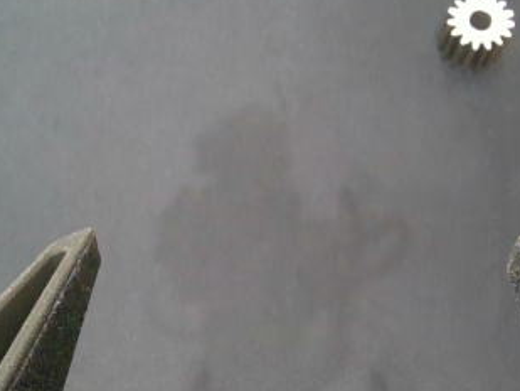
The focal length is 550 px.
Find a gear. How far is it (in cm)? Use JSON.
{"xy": [478, 27], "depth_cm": 36.0}
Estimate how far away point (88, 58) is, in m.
0.383
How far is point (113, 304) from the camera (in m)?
0.347
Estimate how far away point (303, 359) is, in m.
0.335
